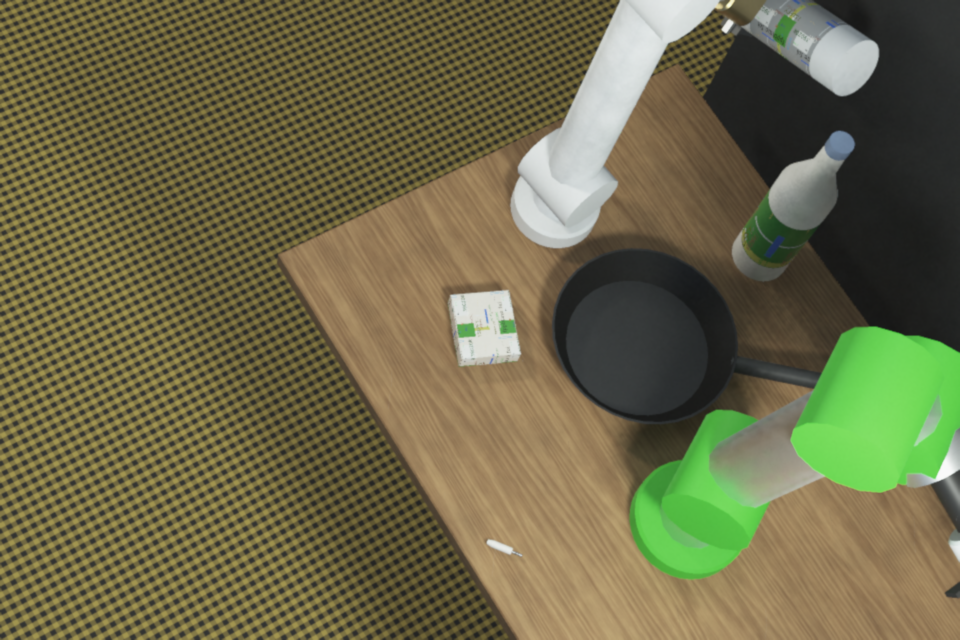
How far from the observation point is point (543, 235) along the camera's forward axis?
2103 mm

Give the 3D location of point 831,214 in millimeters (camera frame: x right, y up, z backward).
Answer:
(503, 151, -2346)

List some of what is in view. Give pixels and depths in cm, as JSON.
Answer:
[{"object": "pan", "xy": [652, 338], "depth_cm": 209.8}, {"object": "bottle", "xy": [791, 212], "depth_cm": 200.1}]

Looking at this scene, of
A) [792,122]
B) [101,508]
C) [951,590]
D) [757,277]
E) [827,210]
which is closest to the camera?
[951,590]

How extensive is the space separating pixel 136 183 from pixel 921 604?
164.9 centimetres

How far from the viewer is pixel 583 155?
1.966 meters

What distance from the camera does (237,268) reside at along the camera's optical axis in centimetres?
297.2

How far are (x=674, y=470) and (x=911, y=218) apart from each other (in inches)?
19.84

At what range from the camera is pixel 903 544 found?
2045mm

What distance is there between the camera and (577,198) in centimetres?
202.3

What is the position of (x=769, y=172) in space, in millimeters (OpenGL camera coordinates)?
(430, 219, -2436)

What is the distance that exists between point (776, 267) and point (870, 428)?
63.8cm

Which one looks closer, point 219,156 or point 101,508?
point 101,508

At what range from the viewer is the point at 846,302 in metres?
2.172

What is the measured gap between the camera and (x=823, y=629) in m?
1.982

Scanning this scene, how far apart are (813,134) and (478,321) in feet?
1.950

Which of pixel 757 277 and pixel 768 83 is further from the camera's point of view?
pixel 768 83

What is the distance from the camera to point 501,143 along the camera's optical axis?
3171mm
